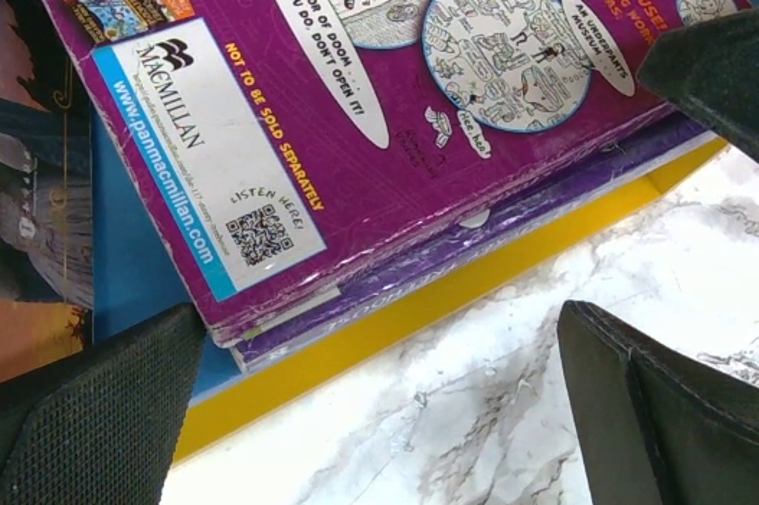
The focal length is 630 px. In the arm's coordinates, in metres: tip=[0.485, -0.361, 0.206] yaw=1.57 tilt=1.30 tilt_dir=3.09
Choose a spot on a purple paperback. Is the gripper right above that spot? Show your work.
Purple paperback: pixel (360, 51)
Spot straight below the gripper: (323, 419)
Gap right in the image ≈ -0.008 m (as if seen from straight overhead; perspective puts the point's pixel right of the landing spot)
Gap up in the image ≈ 0.069 m
Image right, in the arm's axes = (cos(yaw), sin(yaw)) = (cos(1.57), sin(1.57)) = (0.001, 1.000)
Image up, in the arm's axes = (-sin(yaw), cos(yaw)) = (-1.000, 0.001)
Move = gap right · image right + gap up · image up = -0.008 · (0.001, 1.000) + 0.069 · (-1.000, 0.001) = (-0.069, -0.008) m
New position = tip + move = (0.485, -0.361) + (-0.069, -0.008) = (0.416, -0.369) m
Length of the move = √((-0.069)² + (-0.008)²) = 0.069 m
Lined up (within 0.02 m)? 0.069 ≥ 0.02, so no
